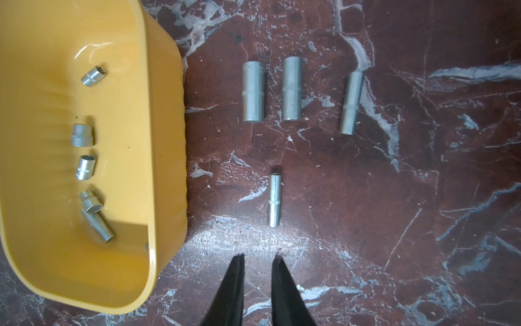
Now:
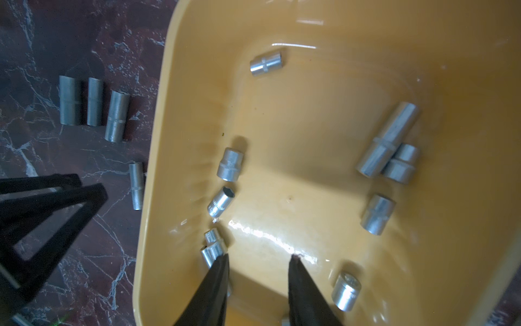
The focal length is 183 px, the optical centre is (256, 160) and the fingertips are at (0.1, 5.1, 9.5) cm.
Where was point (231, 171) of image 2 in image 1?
[82, 139]
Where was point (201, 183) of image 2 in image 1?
[63, 156]
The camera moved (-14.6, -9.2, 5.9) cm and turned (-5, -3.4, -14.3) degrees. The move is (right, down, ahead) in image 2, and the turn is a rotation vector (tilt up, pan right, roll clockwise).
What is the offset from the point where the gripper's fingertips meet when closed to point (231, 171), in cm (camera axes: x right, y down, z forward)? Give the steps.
In image 1: (82, 139)
Lens distortion: small
Corrected for the turn = (82, 139) rotated by (5, 3.4, 14.3) degrees = (110, 84)
Disparity in x = 110 - 231 = -121 px
Pixels from centre = 110 - 256 = -146 px
Depth = (focal length × move right - pixels from centre × move ahead) / disparity = (183 × (-14.6) - (-146) × 5.9) / (-121) = (-2671.8 - (-861.4)) / (-121) = -1810.4 / (-121) = 15.0 cm
Right of the camera = (x - centre x) × depth / focal length = (231 - 256) × 15.0 / 183 = -2.0 cm
Down from the camera = (y - centre y) × depth / focal length = (171 - 160) × 15.0 / 183 = 0.9 cm
From the fingertips = (right, down, depth) - fingertips = (-2.0, 0.9, 15.0) - (0.1, 5.1, 9.5) = (-2.1, -4.2, 5.5) cm
Would closing now pinch that exact spot? no
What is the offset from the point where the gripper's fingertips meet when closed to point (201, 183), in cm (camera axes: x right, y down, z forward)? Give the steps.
In image 1: (63, 156)
Lens distortion: small
Corrected for the turn = (63, 156) rotated by (5, 3.4, 14.3) degrees = (90, 96)
Disparity in x = 90 - 201 = -111 px
Pixels from centre = 90 - 256 = -166 px
Depth = (focal length × move right - pixels from centre × move ahead) / disparity = (183 × (-14.6) - (-166) × 5.9) / (-111) = (-2671.8 - (-979.4)) / (-111) = -1692.4 / (-111) = 15.2 cm
Right of the camera = (x - centre x) × depth / focal length = (201 - 256) × 15.2 / 183 = -4.6 cm
Down from the camera = (y - centre y) × depth / focal length = (183 - 160) × 15.2 / 183 = 1.9 cm
From the fingertips = (right, down, depth) - fingertips = (-4.6, 1.9, 15.2) - (0.1, 5.1, 9.5) = (-4.7, -3.2, 5.7) cm
Would closing now pinch that exact spot? no
